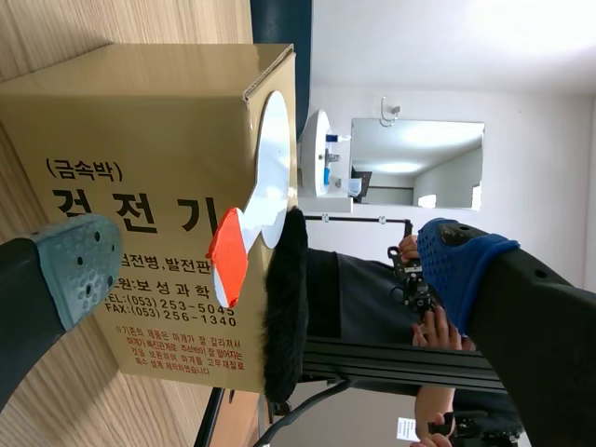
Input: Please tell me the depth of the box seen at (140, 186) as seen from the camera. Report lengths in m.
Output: Depth: 0.142 m.
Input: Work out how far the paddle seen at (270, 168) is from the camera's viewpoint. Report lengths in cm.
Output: About 15.0 cm from the camera.
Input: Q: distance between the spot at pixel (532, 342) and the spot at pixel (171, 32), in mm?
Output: It comes to 294 mm.
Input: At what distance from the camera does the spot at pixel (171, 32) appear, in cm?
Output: It's roughly 26.8 cm from the lens.
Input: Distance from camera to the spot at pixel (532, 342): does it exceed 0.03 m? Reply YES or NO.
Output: YES.
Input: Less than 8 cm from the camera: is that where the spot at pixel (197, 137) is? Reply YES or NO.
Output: NO.
